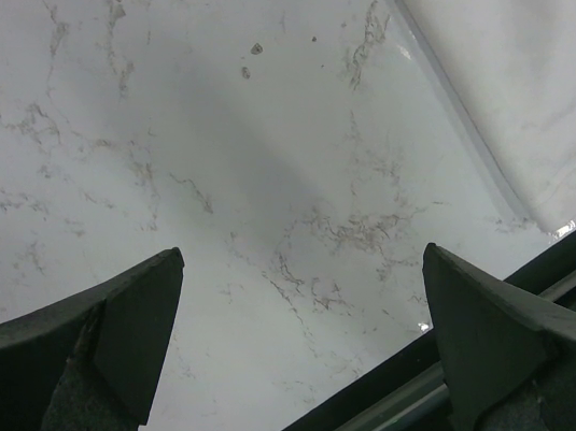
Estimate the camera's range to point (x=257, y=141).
8.3 inches
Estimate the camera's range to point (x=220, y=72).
7.9 inches
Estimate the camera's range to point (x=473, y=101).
8.0 inches
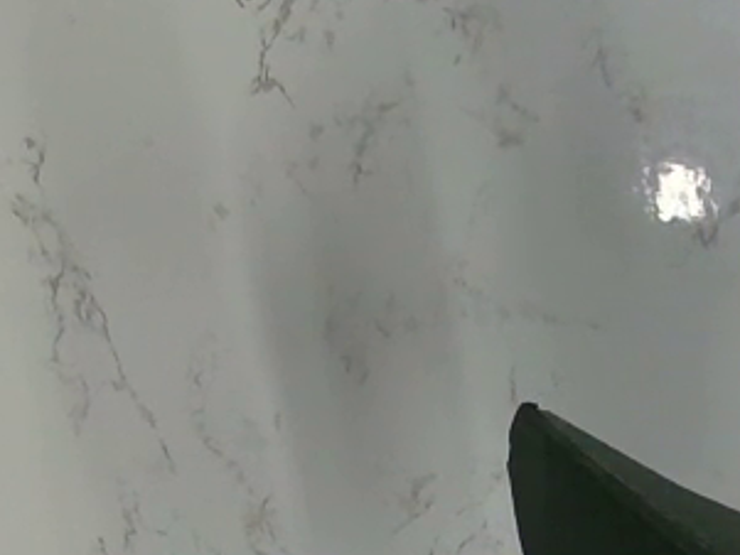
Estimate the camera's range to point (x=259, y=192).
8.4 inches
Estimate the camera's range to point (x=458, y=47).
7.6 inches
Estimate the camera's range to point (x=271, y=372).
8.6 inches
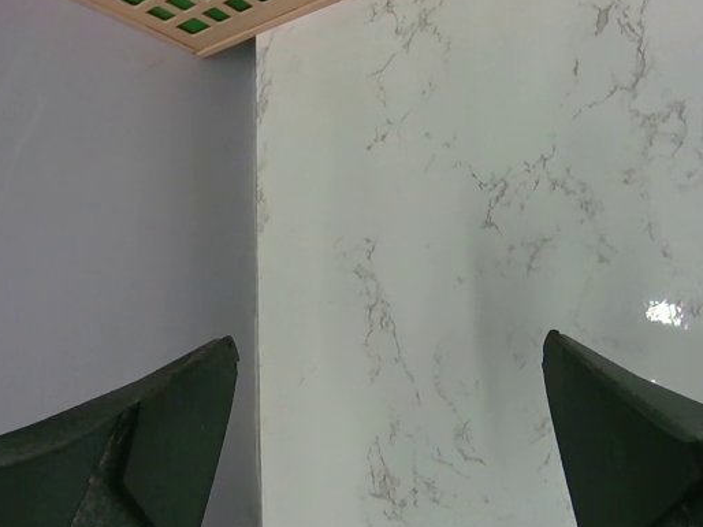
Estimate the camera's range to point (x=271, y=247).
13.5 inches
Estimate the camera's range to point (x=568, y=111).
9.1 inches
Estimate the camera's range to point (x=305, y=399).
12.4 inches
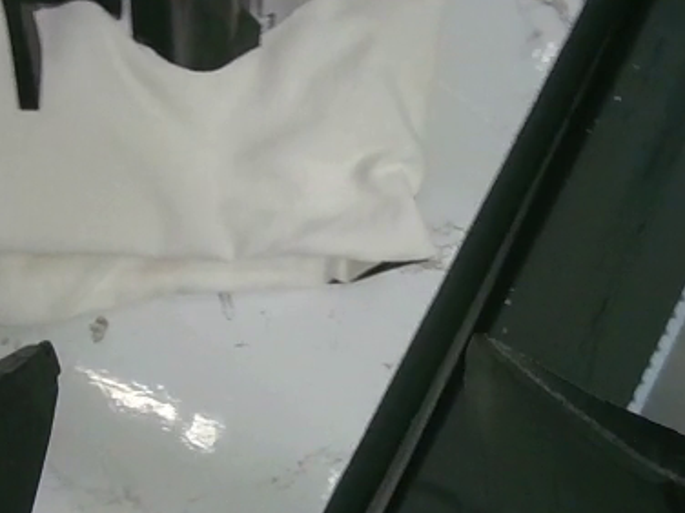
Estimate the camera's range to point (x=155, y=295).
11.3 inches
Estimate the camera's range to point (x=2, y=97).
8.1 inches
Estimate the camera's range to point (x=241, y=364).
12.2 inches
